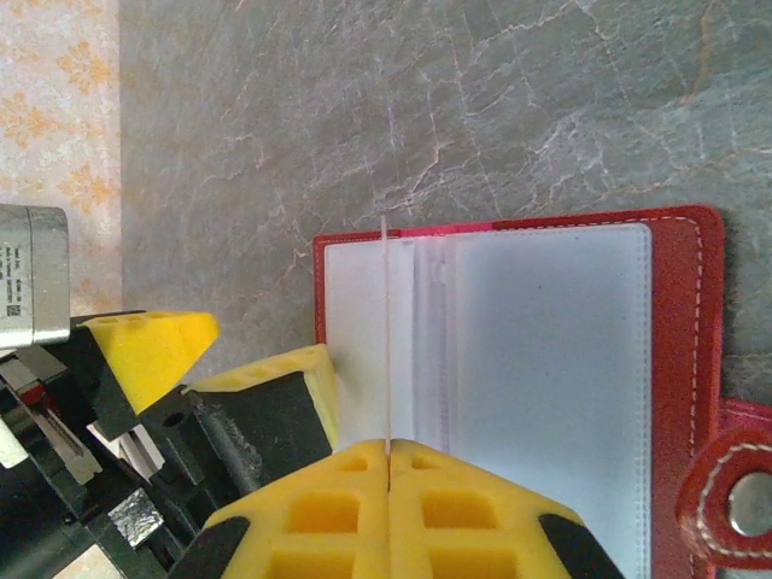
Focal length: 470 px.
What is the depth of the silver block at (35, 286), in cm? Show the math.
Physical span ≈ 4.1 cm
Edges: (35, 206), (35, 344)
Span in the image = 344 − 206 = 138 px
Distance = focal length × physical span ÷ span in the image = 470 × 4.1 ÷ 138 = 14.0 cm
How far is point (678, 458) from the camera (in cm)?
10.6
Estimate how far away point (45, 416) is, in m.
0.15
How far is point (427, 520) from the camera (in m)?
0.07
